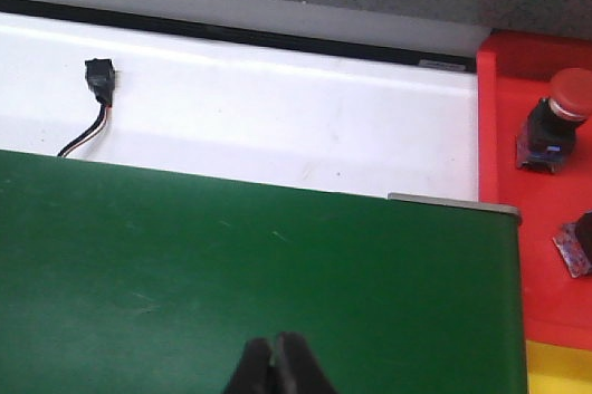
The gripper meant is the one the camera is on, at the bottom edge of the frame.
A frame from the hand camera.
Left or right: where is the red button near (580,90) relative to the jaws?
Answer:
right
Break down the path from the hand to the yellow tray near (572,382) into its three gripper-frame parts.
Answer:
18.2 cm to the right, 13.9 cm down and 19.3 cm forward
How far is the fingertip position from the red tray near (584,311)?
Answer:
32.1 cm
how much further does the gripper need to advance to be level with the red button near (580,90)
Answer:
26.9 cm
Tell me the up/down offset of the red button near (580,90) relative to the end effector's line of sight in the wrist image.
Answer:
2.9 cm up
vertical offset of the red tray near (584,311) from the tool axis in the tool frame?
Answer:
10.8 cm down
